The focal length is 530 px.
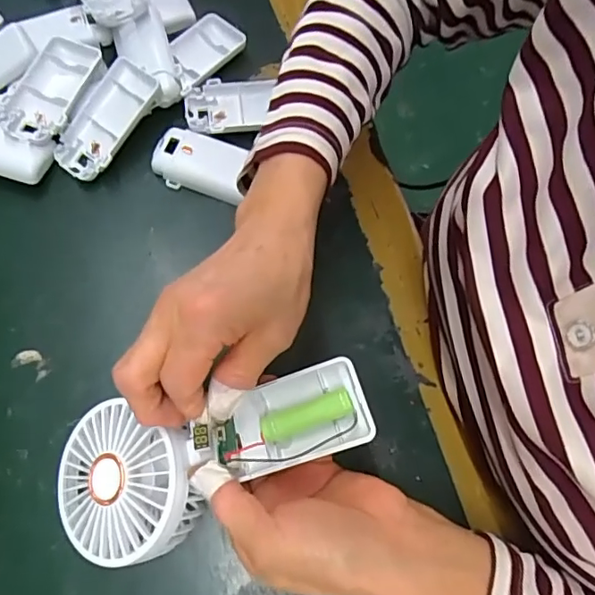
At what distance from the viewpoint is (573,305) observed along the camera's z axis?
0.817 feet

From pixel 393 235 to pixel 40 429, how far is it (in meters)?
0.283

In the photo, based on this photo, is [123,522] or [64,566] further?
[64,566]

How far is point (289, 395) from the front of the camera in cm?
28.8

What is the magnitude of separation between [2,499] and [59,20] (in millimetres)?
384

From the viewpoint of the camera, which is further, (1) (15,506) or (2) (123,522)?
(1) (15,506)

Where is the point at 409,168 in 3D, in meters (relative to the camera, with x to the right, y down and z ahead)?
(0.264, -0.312, 1.343)

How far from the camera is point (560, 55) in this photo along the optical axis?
9.85 inches

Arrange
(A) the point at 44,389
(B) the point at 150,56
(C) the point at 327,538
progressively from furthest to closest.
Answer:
(B) the point at 150,56, (A) the point at 44,389, (C) the point at 327,538

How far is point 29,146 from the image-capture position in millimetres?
385

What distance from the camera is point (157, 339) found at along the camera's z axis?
0.244 m

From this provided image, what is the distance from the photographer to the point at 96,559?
0.272 m

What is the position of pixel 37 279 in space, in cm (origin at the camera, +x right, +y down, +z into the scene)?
(-18.9, -1.3, 36.7)

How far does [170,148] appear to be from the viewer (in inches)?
15.94

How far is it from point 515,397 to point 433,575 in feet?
0.289

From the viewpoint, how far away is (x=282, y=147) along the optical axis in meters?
0.287

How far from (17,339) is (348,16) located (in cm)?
29.6

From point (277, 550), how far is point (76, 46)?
406 millimetres

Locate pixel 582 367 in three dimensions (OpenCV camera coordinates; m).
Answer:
(0.121, 0.031, 0.243)

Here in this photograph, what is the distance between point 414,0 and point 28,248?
0.996 ft

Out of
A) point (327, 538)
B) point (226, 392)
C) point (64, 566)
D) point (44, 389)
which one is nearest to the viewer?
point (327, 538)

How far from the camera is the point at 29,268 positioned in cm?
37.0

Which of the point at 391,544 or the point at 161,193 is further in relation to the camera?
the point at 161,193
